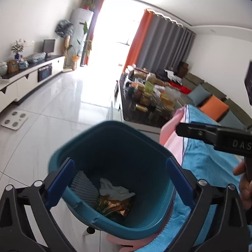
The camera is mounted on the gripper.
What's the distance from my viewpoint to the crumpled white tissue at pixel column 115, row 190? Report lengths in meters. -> 0.28
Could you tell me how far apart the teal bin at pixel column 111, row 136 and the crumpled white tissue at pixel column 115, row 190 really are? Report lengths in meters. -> 0.15
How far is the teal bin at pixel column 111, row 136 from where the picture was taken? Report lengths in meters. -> 0.26
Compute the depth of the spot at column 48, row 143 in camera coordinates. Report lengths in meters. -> 0.87
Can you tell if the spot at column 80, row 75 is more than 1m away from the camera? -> yes
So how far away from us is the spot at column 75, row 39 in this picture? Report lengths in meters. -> 2.21
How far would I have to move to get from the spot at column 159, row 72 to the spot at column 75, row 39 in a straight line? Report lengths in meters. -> 2.30
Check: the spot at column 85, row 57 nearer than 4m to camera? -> yes
